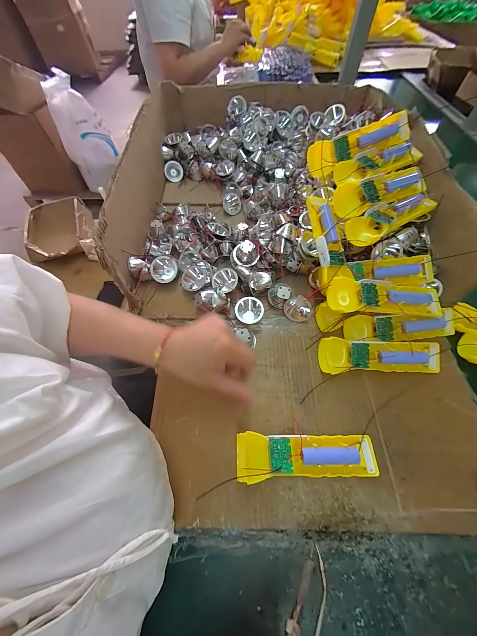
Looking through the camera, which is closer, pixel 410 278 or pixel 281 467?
pixel 281 467

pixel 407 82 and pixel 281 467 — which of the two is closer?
pixel 281 467

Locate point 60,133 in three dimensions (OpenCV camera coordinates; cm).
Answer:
(-84.5, -87.3, 110.4)

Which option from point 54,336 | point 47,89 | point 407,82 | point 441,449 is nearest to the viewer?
point 54,336

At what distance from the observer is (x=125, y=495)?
0.194m

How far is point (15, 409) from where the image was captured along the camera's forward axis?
0.469 feet

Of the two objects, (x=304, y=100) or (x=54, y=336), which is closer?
(x=54, y=336)

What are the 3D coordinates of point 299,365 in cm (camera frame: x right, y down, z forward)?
(9.0, 7.1, 34.6)

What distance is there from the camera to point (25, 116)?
3.260 ft

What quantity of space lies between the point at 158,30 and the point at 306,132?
0.485m

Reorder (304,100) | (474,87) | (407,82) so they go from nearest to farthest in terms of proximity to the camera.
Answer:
(304,100) → (474,87) → (407,82)

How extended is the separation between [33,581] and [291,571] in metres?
0.233

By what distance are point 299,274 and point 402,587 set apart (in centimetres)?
39.3

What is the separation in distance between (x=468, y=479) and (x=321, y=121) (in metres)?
0.642

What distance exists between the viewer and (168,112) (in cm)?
54.5

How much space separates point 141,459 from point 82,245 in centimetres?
65.5

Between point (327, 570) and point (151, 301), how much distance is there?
397 millimetres

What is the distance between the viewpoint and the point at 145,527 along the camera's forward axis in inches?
7.91

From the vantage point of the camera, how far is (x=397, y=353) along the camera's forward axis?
310 mm

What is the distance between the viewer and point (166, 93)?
521mm

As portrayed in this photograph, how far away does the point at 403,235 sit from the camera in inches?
13.81

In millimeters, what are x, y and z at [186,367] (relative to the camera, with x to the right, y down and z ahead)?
(-55, 52, 246)

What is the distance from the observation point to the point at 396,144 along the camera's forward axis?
14.31 inches
